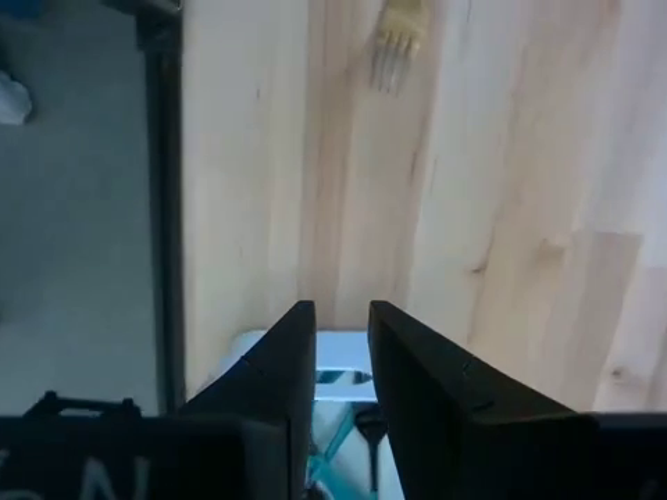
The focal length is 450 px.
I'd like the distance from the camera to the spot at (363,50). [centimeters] The camera is 24.5 cm from the spot at (363,50).
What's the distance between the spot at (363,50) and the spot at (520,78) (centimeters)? It comes to 8.6 cm.
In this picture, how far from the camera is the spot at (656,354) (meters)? About 0.300 m.
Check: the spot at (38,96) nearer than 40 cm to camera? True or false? false
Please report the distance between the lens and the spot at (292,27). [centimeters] It's about 24.1 cm away.
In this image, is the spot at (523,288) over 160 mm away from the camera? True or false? true
